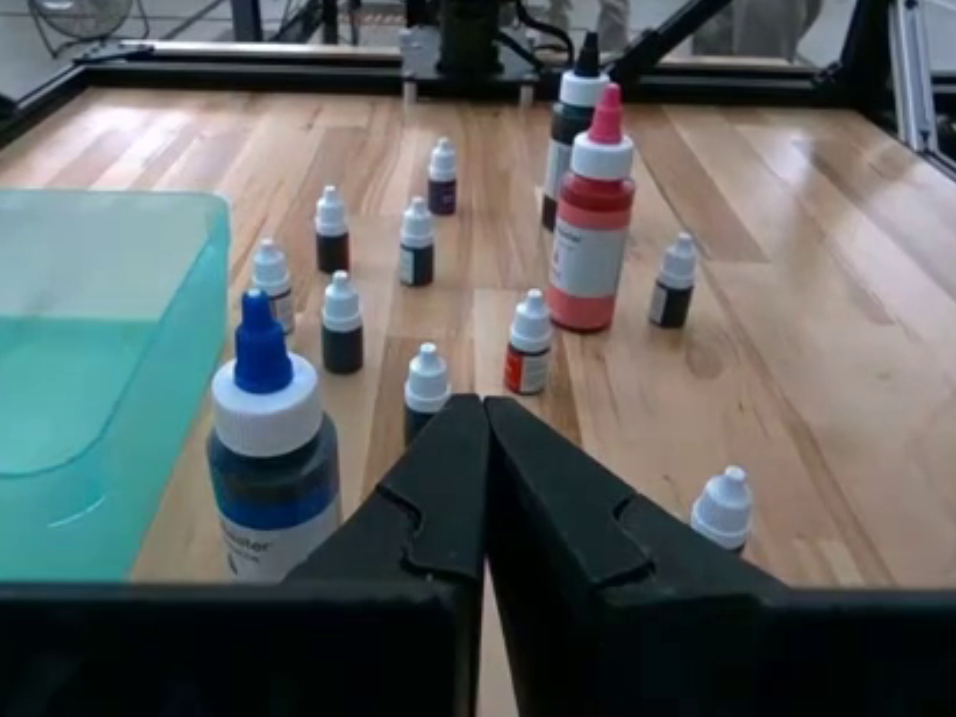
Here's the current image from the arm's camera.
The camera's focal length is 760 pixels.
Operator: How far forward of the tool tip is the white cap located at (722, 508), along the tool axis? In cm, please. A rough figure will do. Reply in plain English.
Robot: The axial distance from the jaws to the white cap located at (722, 508) is 10 centimeters.
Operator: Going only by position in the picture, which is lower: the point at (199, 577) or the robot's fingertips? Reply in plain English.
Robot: In the picture, the point at (199, 577) appears lower than the robot's fingertips.
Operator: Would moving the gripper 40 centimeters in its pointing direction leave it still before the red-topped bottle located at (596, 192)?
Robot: no
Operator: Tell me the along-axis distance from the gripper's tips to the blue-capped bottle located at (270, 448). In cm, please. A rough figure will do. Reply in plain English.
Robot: The forward offset of the blue-capped bottle located at (270, 448) from the gripper's fingertips along the gripper's pointing direction is 6 centimeters.
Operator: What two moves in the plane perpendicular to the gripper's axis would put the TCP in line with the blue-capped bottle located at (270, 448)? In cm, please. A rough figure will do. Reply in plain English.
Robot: The horizontal and vertical correction to target the blue-capped bottle located at (270, 448) is 5 centimeters left and 4 centimeters down.
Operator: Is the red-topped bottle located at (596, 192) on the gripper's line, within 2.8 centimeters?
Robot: no
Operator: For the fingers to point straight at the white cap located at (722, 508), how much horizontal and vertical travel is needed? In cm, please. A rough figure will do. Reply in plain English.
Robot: For a straight-on approach to the white cap located at (722, 508), shift the end effector 8 centimeters right and 8 centimeters down.
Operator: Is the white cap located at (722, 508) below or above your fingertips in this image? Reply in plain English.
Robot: In the image, the white cap located at (722, 508) is below the fingertips.
